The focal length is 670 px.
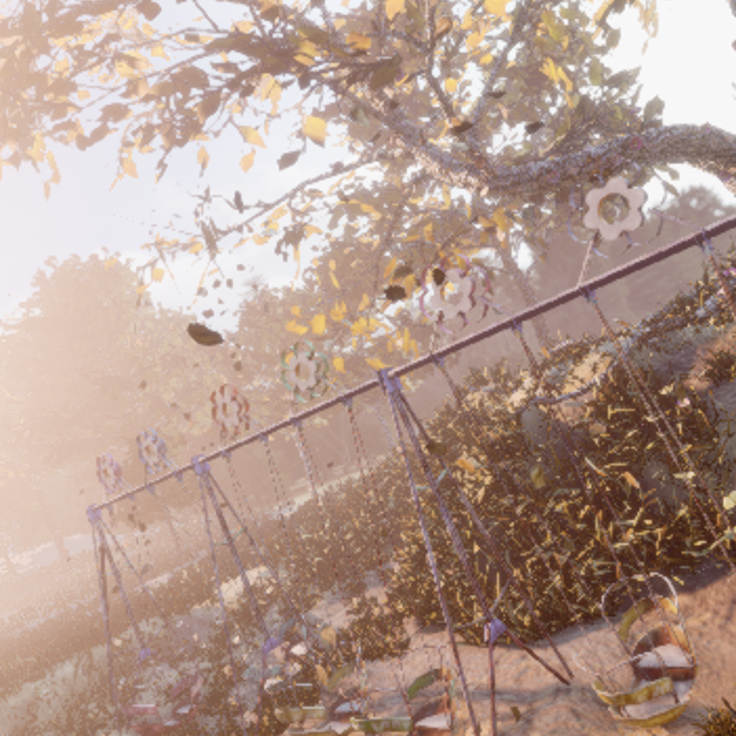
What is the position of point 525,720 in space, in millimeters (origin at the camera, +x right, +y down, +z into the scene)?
(2582, 6023, 11753)

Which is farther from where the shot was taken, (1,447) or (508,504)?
(1,447)

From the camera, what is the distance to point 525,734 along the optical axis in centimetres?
1114

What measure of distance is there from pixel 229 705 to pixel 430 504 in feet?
26.4

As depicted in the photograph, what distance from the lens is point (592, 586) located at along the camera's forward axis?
14.6m

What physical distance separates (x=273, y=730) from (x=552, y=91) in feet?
137

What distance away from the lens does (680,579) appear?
46.9 ft

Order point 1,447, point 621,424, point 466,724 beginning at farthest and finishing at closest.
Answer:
point 1,447 → point 621,424 → point 466,724

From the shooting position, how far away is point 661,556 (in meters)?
14.1

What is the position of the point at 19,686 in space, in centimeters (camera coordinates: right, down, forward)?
(-1272, 1166, 2258)

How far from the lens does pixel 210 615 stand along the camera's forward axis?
2464 centimetres

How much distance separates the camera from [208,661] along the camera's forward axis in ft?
66.6

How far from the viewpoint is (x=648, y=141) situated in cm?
2082

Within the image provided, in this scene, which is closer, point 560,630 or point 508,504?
point 560,630

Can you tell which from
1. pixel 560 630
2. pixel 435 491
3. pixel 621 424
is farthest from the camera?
pixel 621 424

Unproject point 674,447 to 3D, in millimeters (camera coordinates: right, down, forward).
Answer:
(6497, 1777, 15669)

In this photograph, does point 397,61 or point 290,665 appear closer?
point 397,61

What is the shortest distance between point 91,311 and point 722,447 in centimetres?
5108

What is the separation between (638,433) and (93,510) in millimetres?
14631

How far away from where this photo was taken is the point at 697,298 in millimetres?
23216

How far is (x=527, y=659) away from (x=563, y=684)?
153 cm

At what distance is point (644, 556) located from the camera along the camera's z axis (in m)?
14.4

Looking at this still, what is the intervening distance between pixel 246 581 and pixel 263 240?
18.1 m
